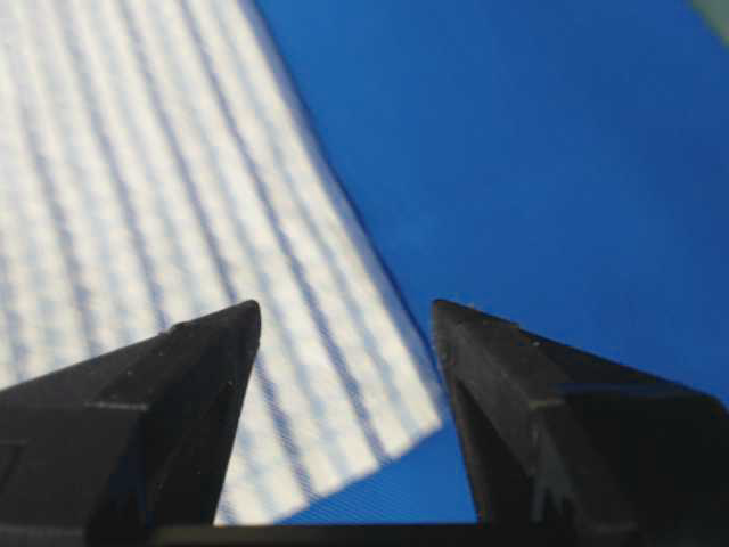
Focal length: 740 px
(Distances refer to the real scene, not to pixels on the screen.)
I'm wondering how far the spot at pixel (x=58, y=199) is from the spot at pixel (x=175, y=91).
6.9 centimetres

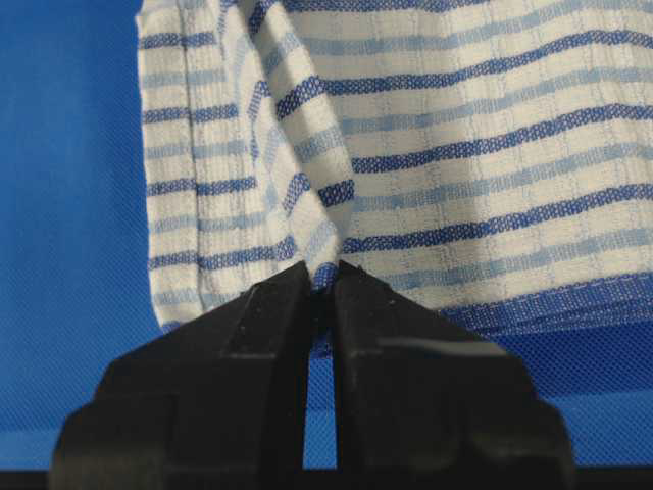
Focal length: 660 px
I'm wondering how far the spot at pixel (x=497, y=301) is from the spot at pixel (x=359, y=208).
5.1 centimetres

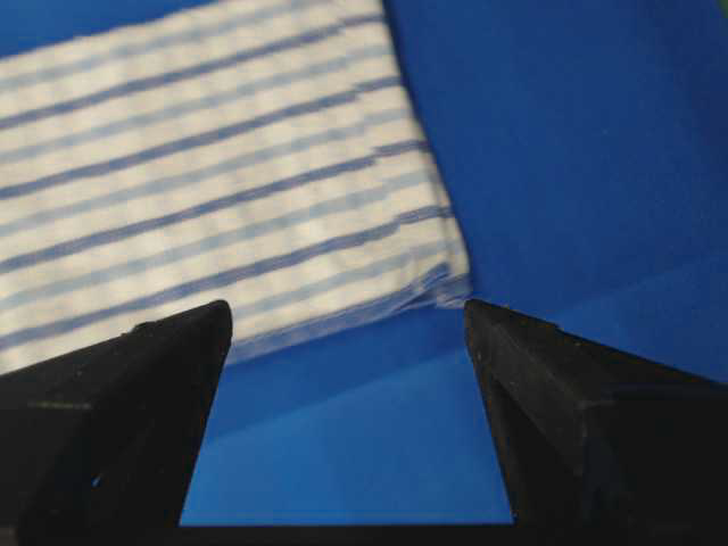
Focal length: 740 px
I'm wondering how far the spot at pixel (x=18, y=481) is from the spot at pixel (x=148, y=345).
4.4 centimetres

